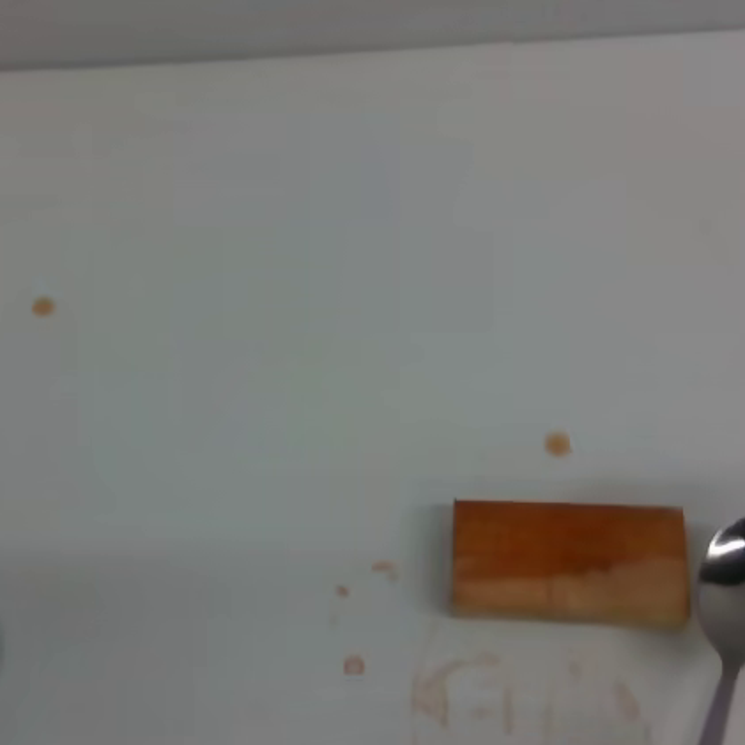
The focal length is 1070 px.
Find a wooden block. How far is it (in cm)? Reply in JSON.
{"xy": [528, 558], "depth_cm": 28.6}
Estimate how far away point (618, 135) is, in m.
0.373
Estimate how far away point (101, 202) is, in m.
0.391
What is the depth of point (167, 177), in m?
0.393
